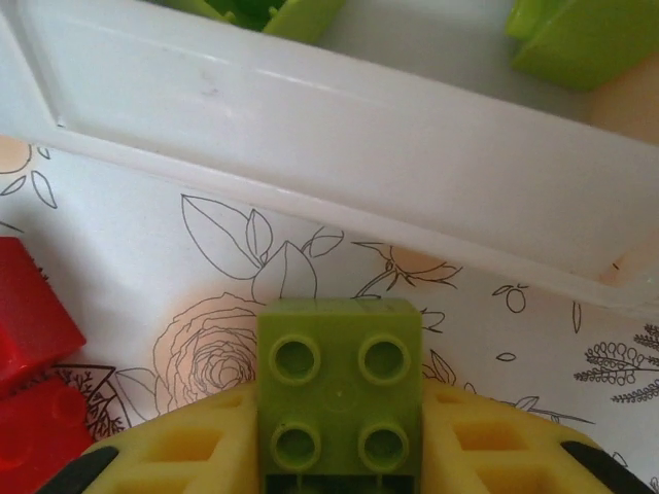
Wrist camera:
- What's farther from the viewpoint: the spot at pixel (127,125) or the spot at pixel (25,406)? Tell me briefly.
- It would be the spot at pixel (25,406).
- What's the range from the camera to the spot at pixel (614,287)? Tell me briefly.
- I'd say 0.059 meters.
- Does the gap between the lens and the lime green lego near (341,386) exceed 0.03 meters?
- yep
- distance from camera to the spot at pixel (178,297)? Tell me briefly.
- The camera is 0.097 meters from the spot at pixel (178,297).
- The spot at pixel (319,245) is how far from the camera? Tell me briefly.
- Approximately 0.096 meters.
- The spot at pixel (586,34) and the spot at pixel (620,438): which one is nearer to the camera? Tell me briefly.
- The spot at pixel (586,34) is closer to the camera.
